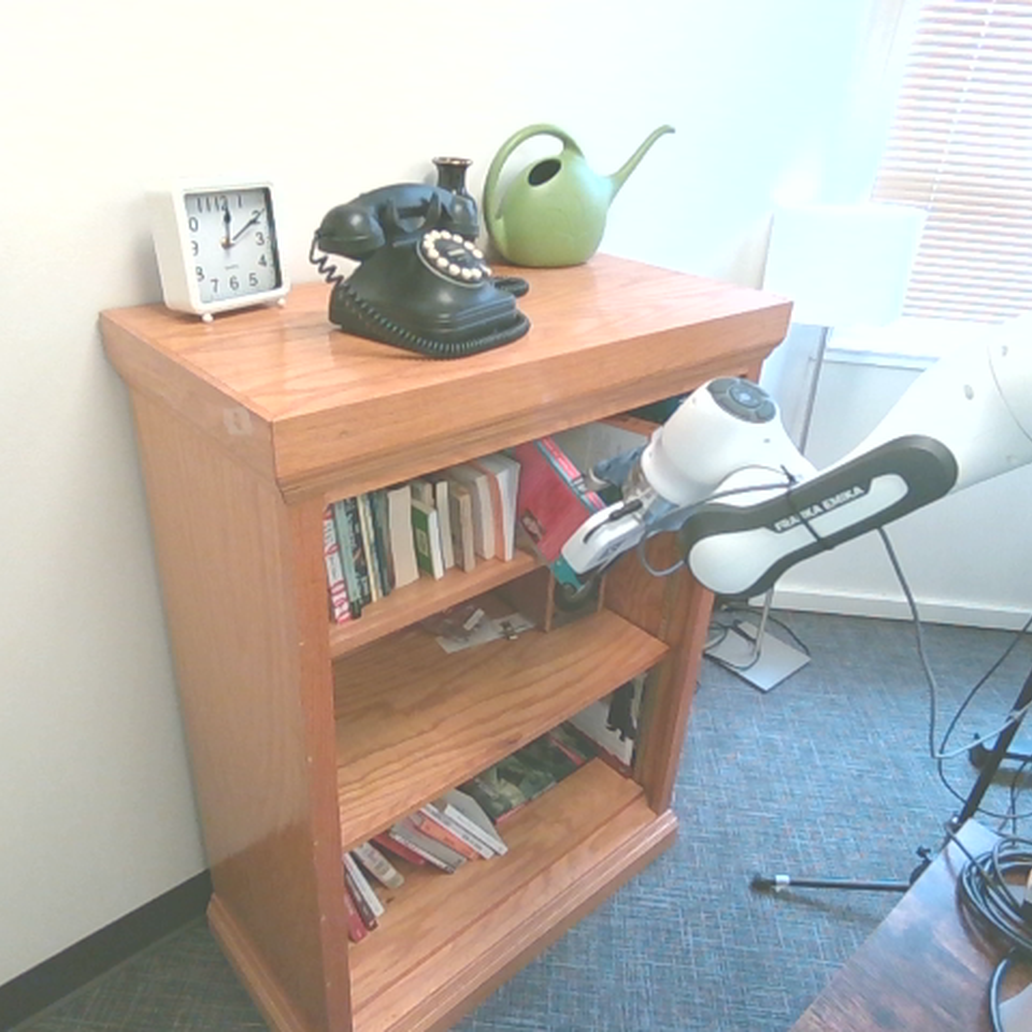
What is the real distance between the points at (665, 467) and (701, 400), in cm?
8.4
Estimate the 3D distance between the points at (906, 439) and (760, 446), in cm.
16.5
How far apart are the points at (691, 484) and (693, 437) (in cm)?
5.8
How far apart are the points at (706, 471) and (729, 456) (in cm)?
2.9
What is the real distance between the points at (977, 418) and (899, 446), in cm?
5.6
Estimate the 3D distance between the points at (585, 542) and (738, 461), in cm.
18.0
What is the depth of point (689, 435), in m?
0.843
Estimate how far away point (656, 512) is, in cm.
91.6
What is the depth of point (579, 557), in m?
0.944
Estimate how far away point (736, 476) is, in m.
0.848
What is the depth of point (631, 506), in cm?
92.1
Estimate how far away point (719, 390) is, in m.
0.829
